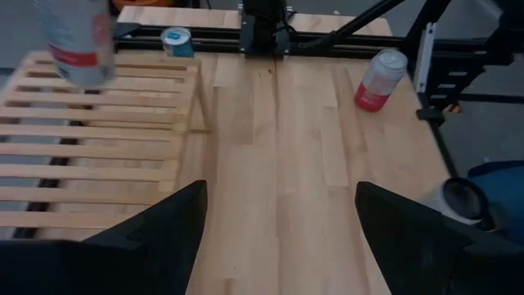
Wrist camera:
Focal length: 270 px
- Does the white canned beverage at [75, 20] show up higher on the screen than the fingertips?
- Yes.
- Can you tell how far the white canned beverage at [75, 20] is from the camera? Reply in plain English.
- 23.4 cm.
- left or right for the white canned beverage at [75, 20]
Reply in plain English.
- Left, as far as I can tell.
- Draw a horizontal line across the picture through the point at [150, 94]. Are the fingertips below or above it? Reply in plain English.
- The fingertips appear below the point at [150, 94] in the picture.
